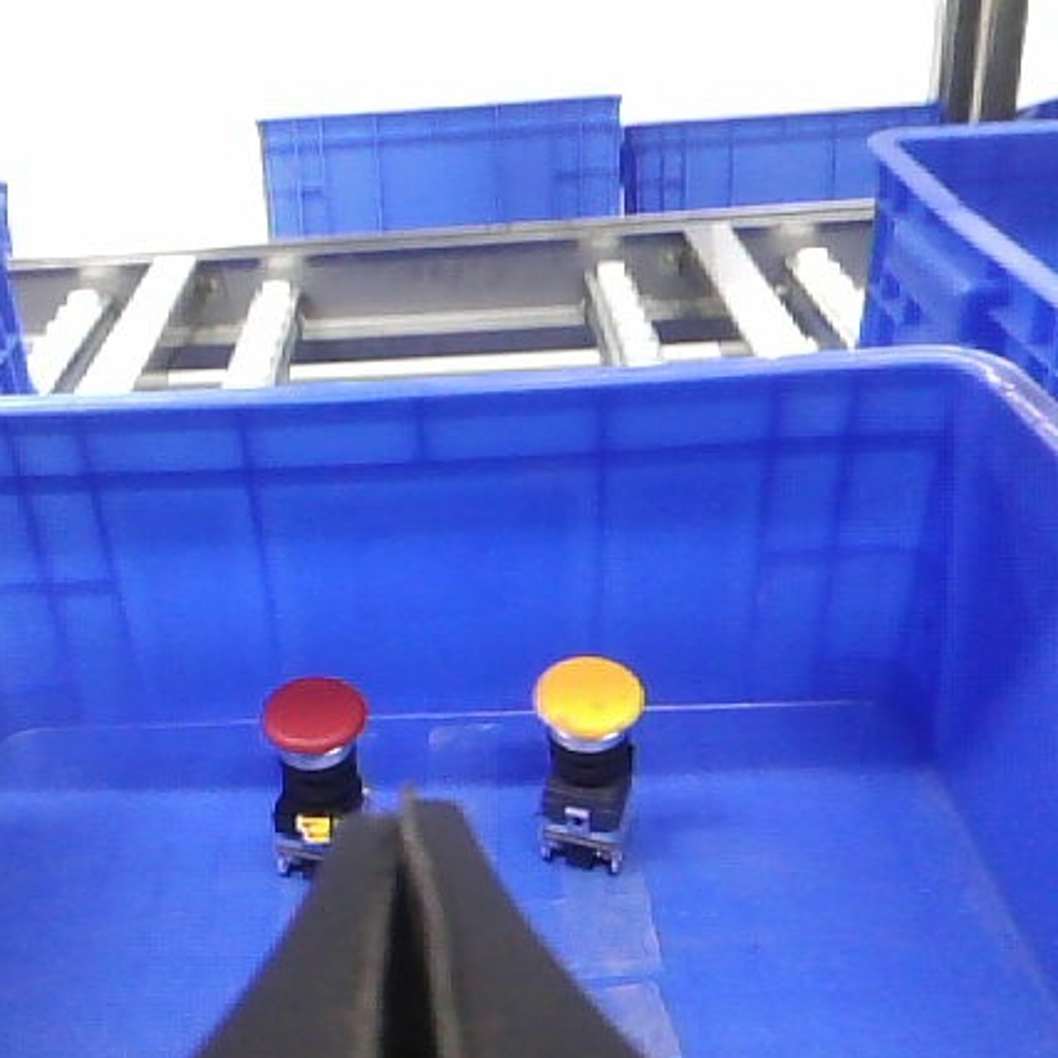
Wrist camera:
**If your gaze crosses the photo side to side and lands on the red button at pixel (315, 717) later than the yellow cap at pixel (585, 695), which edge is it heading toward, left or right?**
left

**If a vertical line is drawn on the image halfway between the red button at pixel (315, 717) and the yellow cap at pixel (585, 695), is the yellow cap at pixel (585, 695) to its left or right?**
right

